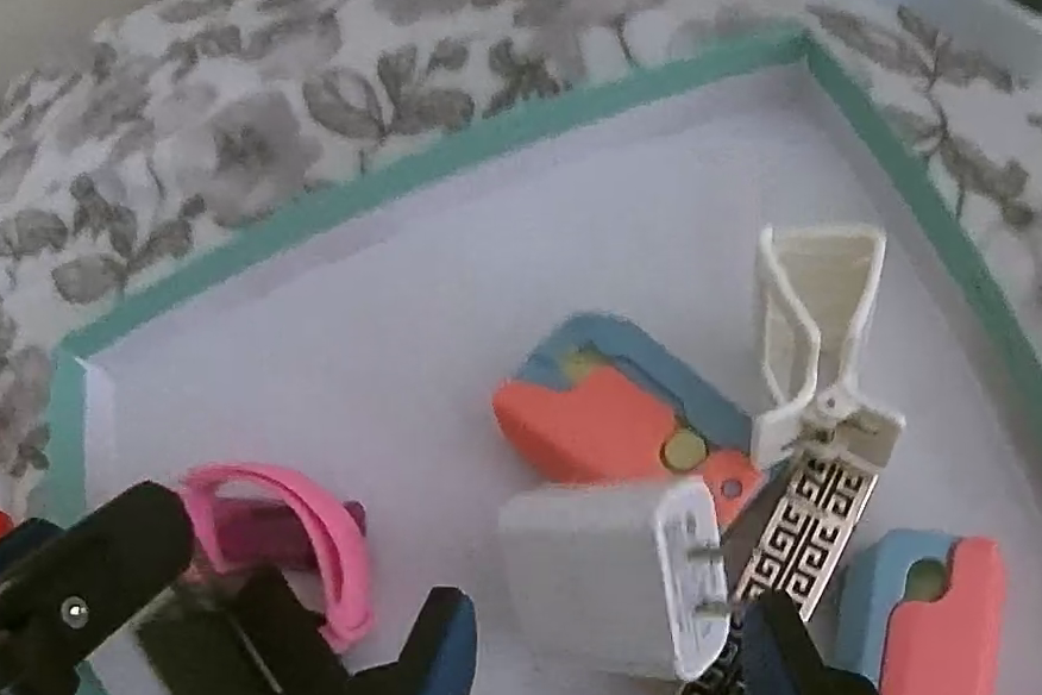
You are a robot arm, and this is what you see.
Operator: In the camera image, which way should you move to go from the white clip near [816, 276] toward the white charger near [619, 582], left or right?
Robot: Left
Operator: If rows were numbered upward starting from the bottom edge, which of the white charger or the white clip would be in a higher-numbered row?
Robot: The white clip
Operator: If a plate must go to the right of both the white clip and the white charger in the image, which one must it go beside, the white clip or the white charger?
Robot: The white clip
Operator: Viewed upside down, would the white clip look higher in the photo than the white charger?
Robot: No
